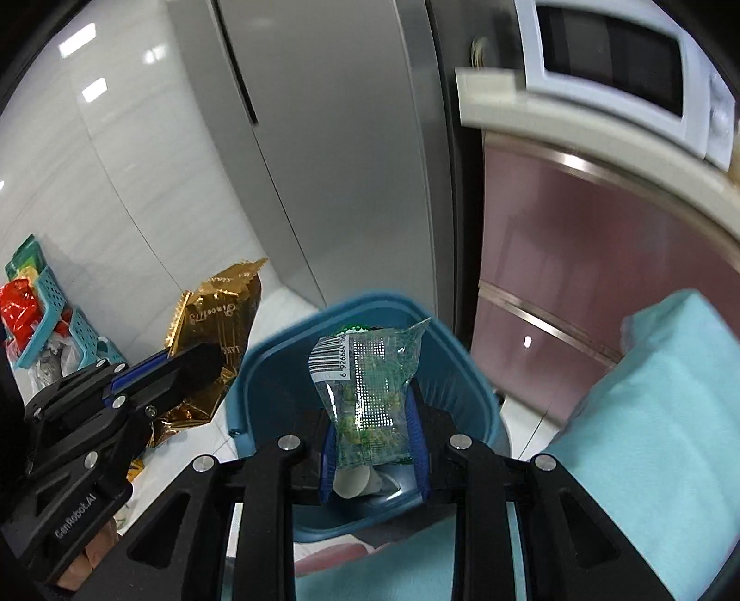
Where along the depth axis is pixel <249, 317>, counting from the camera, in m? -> 0.128 meters
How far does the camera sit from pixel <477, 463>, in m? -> 0.063 meters
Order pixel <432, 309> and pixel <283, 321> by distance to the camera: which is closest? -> pixel <432, 309>
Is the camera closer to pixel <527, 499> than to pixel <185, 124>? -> yes
